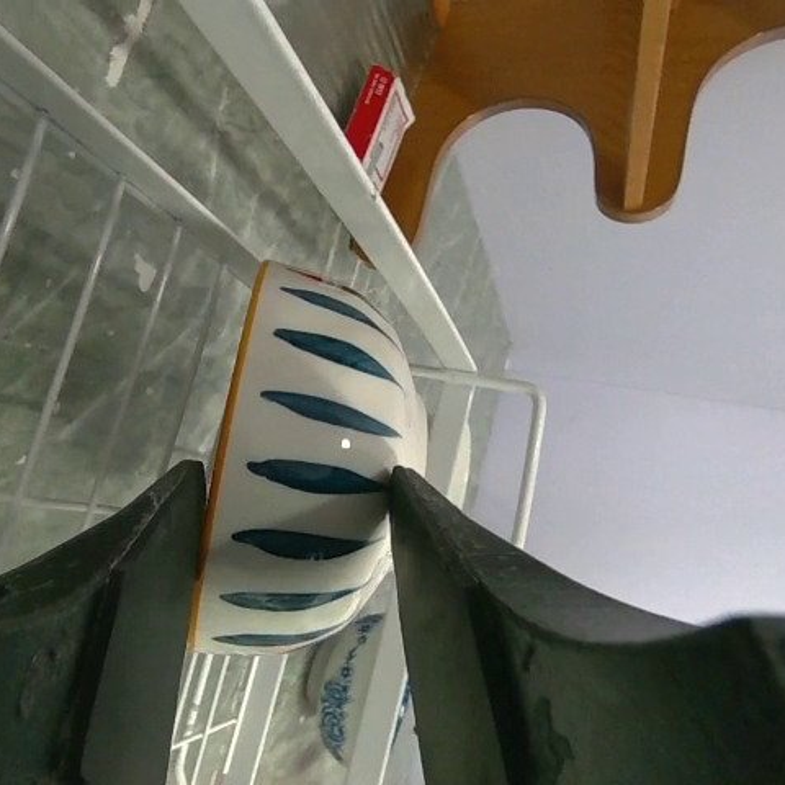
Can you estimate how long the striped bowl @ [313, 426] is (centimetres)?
9.2 centimetres

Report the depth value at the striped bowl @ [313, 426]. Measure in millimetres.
138 millimetres

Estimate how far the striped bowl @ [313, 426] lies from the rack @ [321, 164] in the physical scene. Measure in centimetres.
5.6 centimetres

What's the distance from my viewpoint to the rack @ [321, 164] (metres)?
0.136 metres

